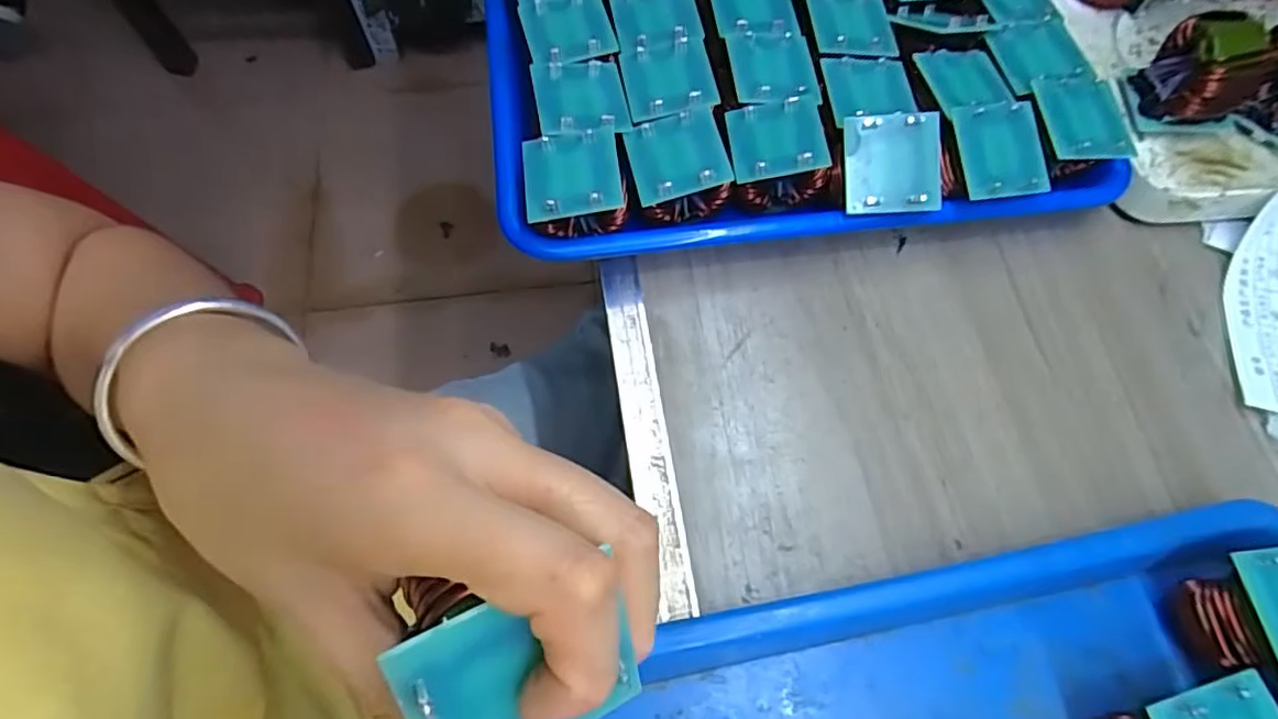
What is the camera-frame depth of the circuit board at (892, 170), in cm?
31.6
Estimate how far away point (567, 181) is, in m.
0.30
